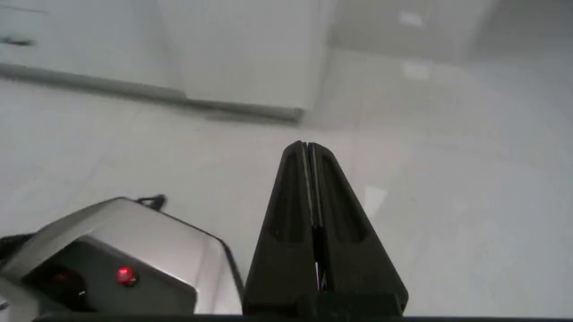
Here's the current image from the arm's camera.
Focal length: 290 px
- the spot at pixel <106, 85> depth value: 111.9 cm
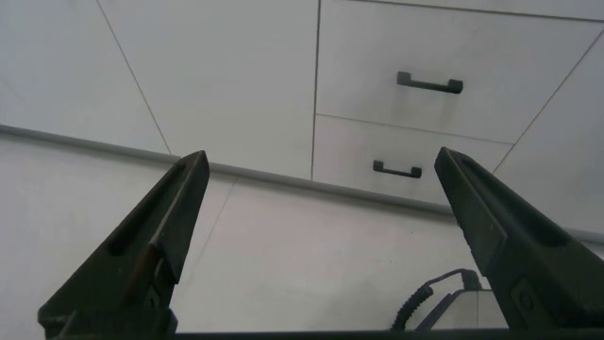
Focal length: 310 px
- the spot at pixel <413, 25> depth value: 45.9 cm
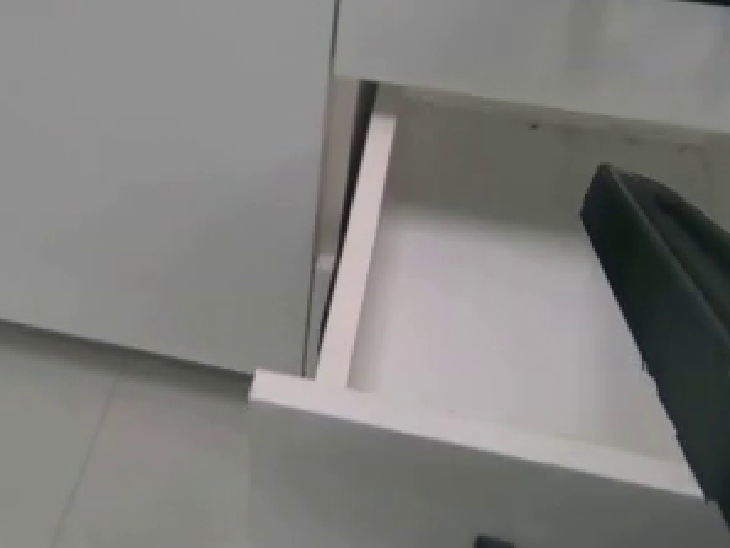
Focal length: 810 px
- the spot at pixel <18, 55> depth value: 58.9 cm
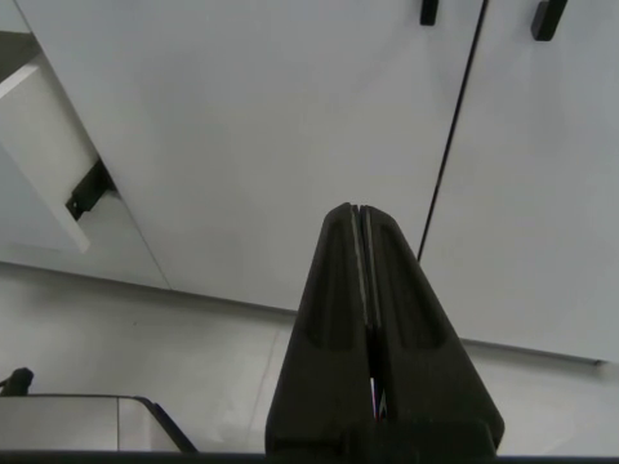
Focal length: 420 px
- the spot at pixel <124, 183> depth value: 54.9 cm
